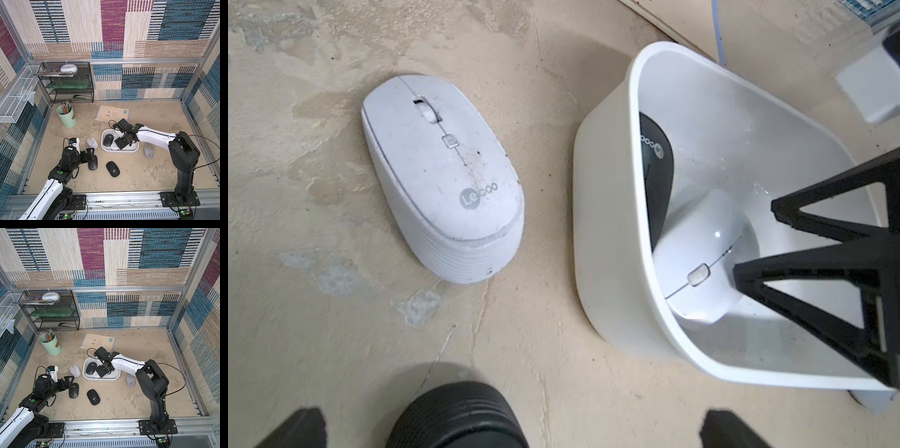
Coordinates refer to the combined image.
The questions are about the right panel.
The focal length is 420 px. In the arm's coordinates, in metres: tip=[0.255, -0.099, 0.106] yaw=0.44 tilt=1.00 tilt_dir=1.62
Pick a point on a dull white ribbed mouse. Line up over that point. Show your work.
Dull white ribbed mouse: at (443, 176)
Going straight down, the gripper lands at: (418, 417)
Gap right in the picture: about -0.003 m
Gap up in the picture: about 0.087 m
Picture right, in the arm's axes = (cos(yaw), sin(yaw)) = (cos(0.44), sin(0.44)) = (0.905, 0.426)
Picture up, in the arm's axes = (-sin(yaw), cos(yaw)) = (-0.426, 0.905)
Move = gap right * picture right + gap up * picture up = -0.003 * (0.905, 0.426) + 0.087 * (-0.426, 0.905) = (-0.040, 0.077) m
Target = tip + move = (0.255, -0.099) + (-0.040, 0.077) = (0.215, -0.022) m
Distance to move = sqrt((-0.040)^2 + 0.077^2) = 0.087 m
Lined up to begin with (within 0.02 m)? 0.087 >= 0.02, so no
